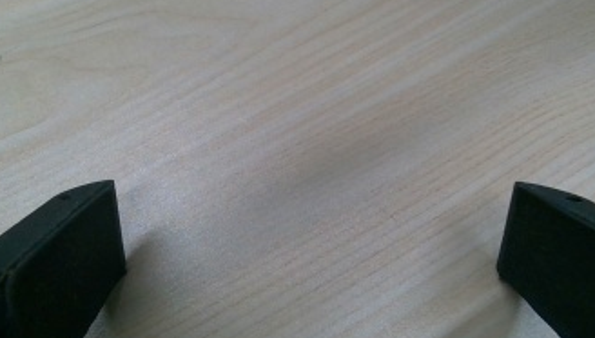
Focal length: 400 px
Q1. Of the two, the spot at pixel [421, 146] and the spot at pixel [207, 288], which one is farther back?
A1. The spot at pixel [421, 146]

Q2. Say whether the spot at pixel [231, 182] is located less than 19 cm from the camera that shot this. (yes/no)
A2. Yes

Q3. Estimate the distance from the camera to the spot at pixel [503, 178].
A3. Approximately 11.2 cm

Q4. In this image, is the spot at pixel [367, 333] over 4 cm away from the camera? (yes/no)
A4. Yes

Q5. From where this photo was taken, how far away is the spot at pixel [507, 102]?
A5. Approximately 12.4 cm

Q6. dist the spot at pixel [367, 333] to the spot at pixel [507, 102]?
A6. Approximately 8.2 cm

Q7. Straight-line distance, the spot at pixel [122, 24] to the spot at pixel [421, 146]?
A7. Approximately 10.6 cm

